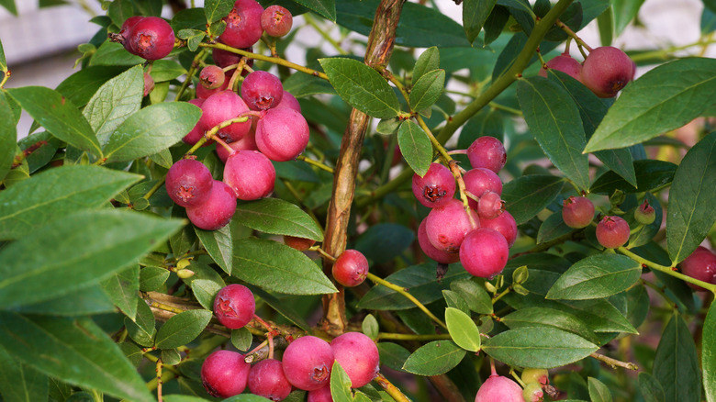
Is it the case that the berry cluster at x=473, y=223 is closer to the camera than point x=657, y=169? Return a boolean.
True
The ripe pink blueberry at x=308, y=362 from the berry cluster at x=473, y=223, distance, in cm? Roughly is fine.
5
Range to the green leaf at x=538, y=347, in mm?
226
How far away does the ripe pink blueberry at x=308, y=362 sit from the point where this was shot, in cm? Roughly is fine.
22
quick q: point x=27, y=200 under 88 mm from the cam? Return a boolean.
False
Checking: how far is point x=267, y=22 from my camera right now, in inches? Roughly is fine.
9
